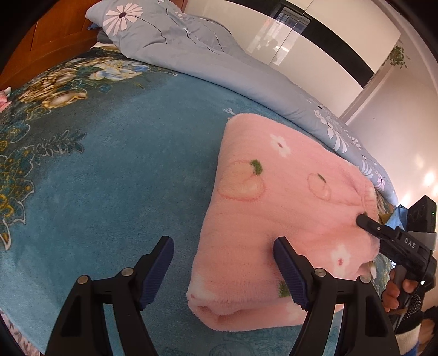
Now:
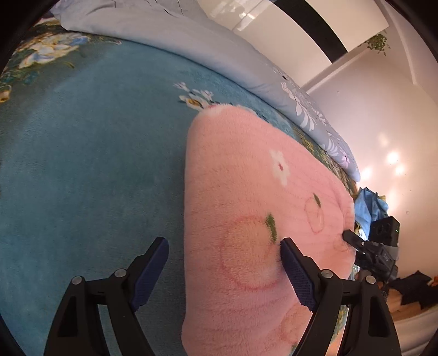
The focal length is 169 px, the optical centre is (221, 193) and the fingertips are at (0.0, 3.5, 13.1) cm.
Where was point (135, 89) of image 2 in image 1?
[193, 108]
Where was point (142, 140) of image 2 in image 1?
[201, 141]
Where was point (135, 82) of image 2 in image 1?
[193, 104]
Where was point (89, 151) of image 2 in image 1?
[163, 141]
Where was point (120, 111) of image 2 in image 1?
[184, 121]
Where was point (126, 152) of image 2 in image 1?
[189, 146]
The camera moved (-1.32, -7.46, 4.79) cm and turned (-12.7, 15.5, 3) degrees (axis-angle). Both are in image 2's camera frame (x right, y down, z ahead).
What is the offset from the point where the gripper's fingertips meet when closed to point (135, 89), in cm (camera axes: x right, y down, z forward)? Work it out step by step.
Same point in image 1: (193, 108)
Lens distortion: too large to triangulate
Depth by eye ≈ 19.7 cm
Right of the camera ≈ -13.4 cm
Down from the camera ≈ -16.0 cm
From the fingertips = (right, down, depth) - fingertips = (-13.4, -16.0, 19.7) - (0.0, 3.5, 13.1) = (-13.4, -19.5, 6.6) cm
Is that point where the fingertips would close? no
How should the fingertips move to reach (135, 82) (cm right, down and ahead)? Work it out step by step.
Same point in image 1: (193, 104)
Lens distortion: too large to triangulate
Depth by eye ≈ 20.2 cm
Right of the camera ≈ -14.1 cm
Down from the camera ≈ -18.0 cm
From the fingertips = (right, down, depth) - fingertips = (-14.1, -18.0, 20.2) - (0.0, 3.5, 13.1) = (-14.1, -21.5, 7.1) cm
Is that point where the fingertips would close? no
